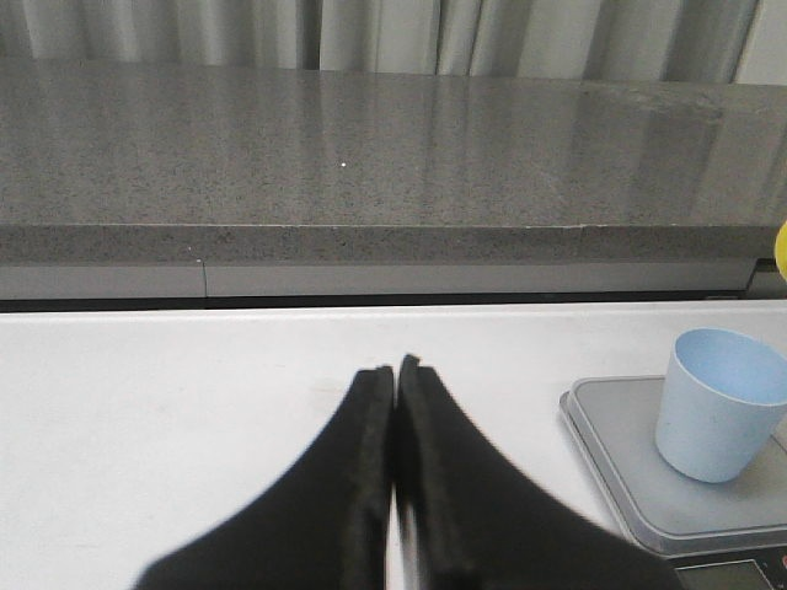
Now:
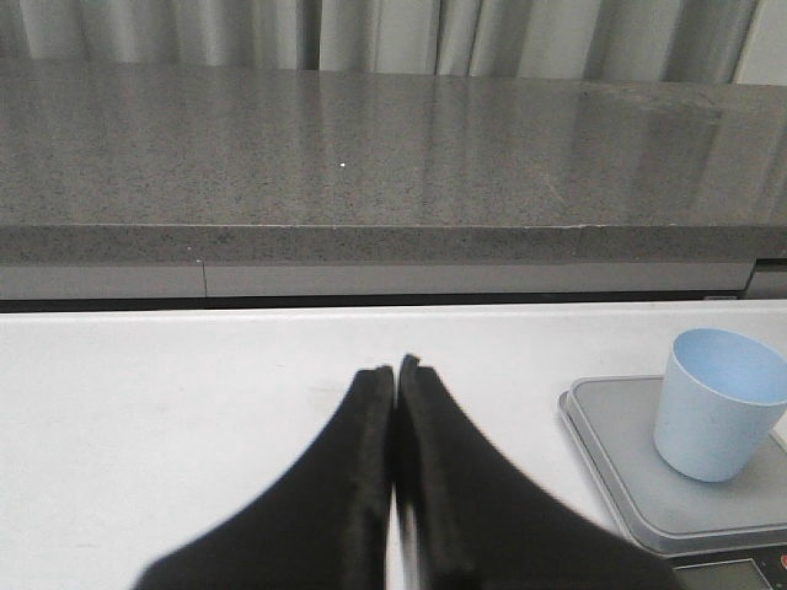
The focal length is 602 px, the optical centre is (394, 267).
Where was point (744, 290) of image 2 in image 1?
[745, 290]
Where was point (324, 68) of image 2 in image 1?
[324, 67]
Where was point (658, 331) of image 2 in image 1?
[660, 331]
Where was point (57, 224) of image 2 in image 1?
[57, 223]
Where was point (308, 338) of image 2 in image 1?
[308, 338]
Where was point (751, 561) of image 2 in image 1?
[753, 561]
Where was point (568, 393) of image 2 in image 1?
[569, 394]
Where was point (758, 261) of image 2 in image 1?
[759, 261]
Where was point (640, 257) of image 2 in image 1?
[640, 257]
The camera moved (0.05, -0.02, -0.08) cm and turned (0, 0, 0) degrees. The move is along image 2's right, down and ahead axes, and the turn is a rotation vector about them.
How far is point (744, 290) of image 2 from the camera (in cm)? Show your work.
In image 1: (745, 290)
Lens distortion: small
Corrected for the turn = (745, 290) rotated by (0, 0, 0) degrees = (745, 290)
Parallax in x = 745 - 744 = 1 px, too small to triangulate
Estimated depth ≈ 69.1 cm
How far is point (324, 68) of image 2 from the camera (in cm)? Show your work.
In image 1: (324, 67)
Lens distortion: small
Corrected for the turn = (324, 67) rotated by (0, 0, 0) degrees = (324, 67)
Parallax in y = 67 - 68 = -1 px, too small to triangulate
Estimated depth ≈ 112.0 cm
